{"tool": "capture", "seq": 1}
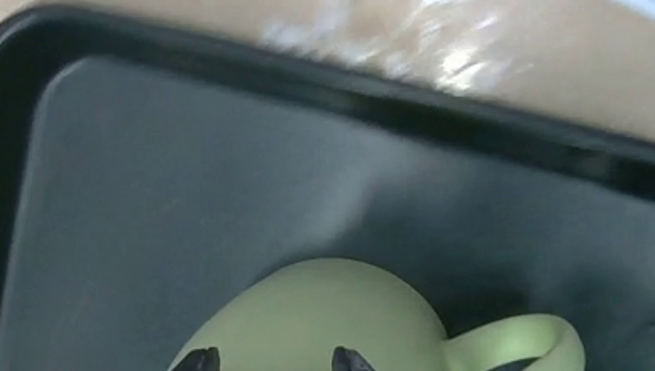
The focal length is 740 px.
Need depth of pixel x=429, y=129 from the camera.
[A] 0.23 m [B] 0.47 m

[A] 0.23 m

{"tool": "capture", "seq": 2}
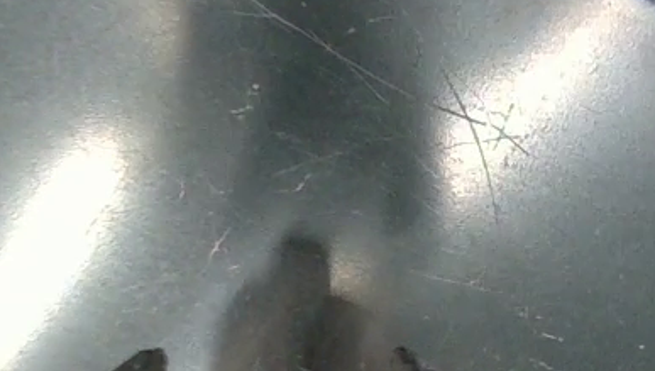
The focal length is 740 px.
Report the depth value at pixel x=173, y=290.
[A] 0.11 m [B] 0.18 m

[B] 0.18 m

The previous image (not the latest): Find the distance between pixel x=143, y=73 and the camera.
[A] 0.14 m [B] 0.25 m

[B] 0.25 m

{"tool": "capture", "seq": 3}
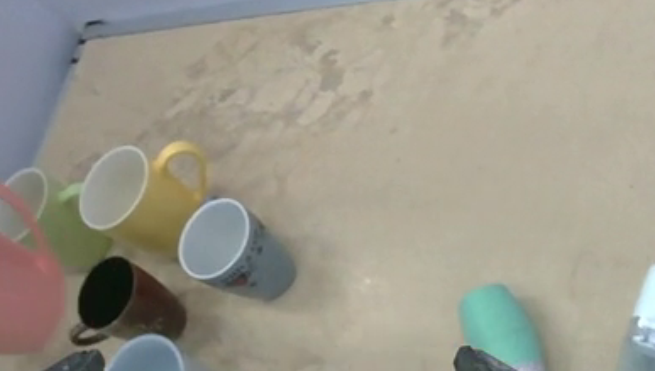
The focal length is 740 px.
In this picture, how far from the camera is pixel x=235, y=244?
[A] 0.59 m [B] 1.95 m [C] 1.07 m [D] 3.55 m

[A] 0.59 m

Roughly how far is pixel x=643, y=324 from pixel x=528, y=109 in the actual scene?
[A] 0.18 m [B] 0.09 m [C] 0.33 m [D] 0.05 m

[C] 0.33 m

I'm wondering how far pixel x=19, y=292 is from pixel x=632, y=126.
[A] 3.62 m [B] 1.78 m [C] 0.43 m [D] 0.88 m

[C] 0.43 m

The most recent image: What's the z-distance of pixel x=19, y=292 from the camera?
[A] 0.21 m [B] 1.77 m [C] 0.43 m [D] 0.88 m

[C] 0.43 m

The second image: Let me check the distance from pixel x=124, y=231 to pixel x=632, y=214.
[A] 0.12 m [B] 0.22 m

[A] 0.12 m

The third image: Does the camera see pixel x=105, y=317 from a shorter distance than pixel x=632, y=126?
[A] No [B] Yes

[A] No

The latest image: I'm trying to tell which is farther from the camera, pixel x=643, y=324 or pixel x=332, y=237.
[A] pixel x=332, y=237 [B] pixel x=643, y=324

[A] pixel x=332, y=237

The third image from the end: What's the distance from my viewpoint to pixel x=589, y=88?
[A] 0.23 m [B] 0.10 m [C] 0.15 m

[A] 0.23 m

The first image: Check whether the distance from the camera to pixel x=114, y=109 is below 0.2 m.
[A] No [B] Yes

[A] No

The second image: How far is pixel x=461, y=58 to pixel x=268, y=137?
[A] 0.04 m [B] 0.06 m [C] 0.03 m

[A] 0.04 m

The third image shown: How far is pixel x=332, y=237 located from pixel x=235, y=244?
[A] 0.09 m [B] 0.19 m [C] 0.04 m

[A] 0.09 m

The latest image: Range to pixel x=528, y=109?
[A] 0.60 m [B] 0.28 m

[A] 0.60 m

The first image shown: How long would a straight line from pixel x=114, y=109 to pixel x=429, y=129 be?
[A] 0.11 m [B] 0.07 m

[A] 0.11 m

